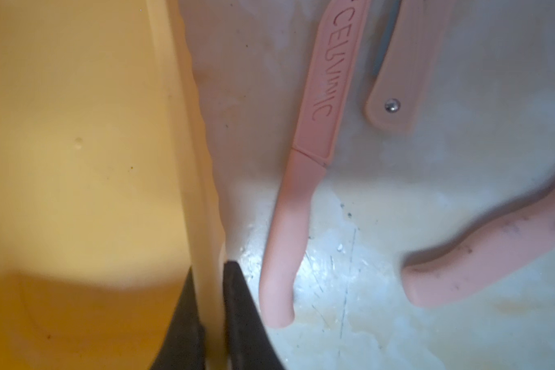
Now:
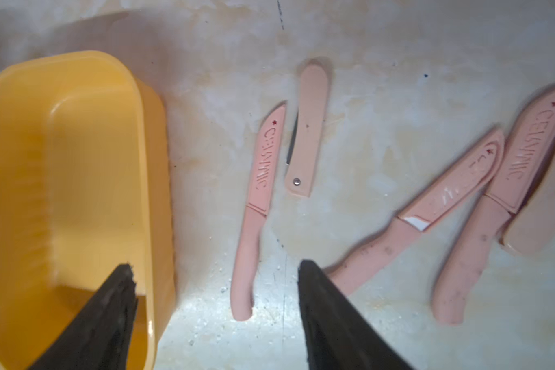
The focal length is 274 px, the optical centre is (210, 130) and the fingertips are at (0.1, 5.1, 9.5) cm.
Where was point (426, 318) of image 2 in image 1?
out of view
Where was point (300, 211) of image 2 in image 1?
[387, 158]
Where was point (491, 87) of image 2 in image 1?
out of view
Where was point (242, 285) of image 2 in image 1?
[279, 276]
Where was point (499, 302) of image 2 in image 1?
out of view
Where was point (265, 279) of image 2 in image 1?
[316, 265]
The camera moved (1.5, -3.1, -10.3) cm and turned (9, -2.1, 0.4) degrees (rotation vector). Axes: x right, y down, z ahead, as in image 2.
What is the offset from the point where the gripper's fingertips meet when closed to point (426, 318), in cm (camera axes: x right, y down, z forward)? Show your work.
In image 1: out of view, so can't triangulate
Depth ~ 20.1 cm
Right of the camera ~ 15.9 cm
Down from the camera ~ 12.9 cm
Offset = (right, down, depth) - fingertips = (15.9, 12.9, 20.1) - (0.1, 5.1, 9.5) = (15.8, 7.8, 10.6) cm
Between the fingers? no
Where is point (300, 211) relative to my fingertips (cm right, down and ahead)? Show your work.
In image 1: (387, 158)
Lens distortion: small
With the camera's turn undone = (387, 158) rotated by (-9, 2.1, -0.4) degrees = (407, 203)
Shift in x = 407 - 300 = 107 px
Pixels from centre = 407 - 210 = 197 px
Depth = (focal length * move right - pixels from centre * move ahead) / shift = (274 * 1.5 - 197 * (-10.3)) / 107 = (411 - (-2029.1)) / 107 = 2440.1 / 107 = 22.8 cm
Right of the camera ~ 7.5 cm
Down from the camera ~ 6.3 cm
Offset = (right, down, depth) - fingertips = (7.5, 6.3, 22.8) - (0.1, 5.1, 9.5) = (7.4, 1.2, 13.3) cm
Between the fingers? no
